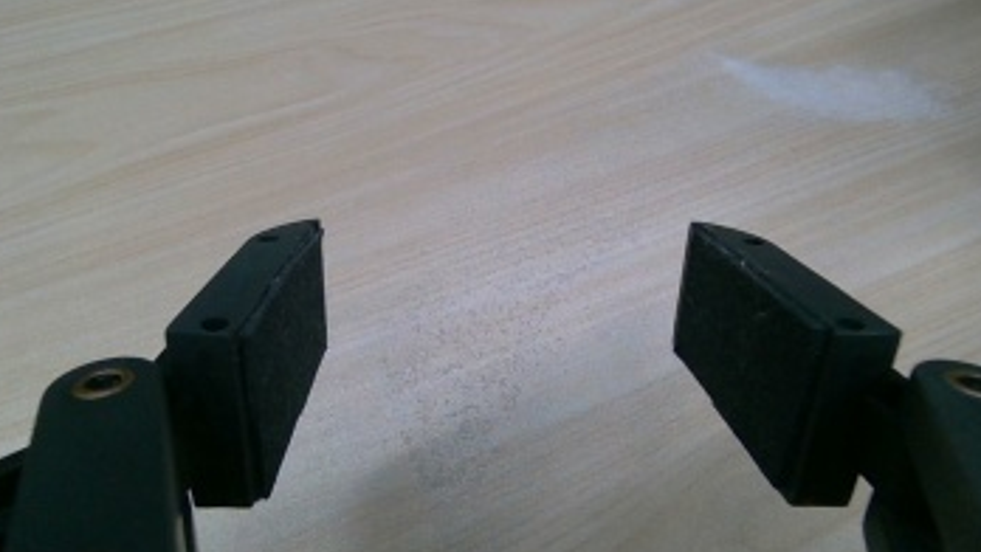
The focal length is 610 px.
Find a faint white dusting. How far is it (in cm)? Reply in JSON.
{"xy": [841, 91], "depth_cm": 18.9}
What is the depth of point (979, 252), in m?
0.153
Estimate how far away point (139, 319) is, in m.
0.147
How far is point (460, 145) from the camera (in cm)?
17.9
